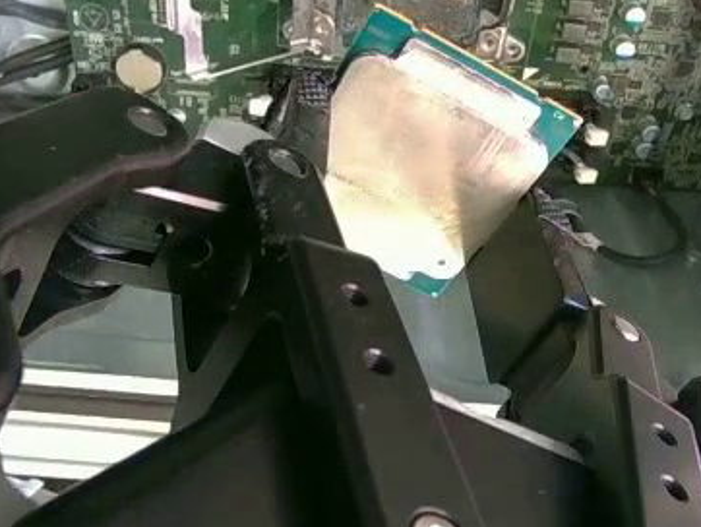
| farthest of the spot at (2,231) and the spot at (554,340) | The spot at (554,340) |
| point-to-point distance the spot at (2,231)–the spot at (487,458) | 55 mm |
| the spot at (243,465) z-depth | 72 mm |
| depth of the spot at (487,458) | 83 mm |
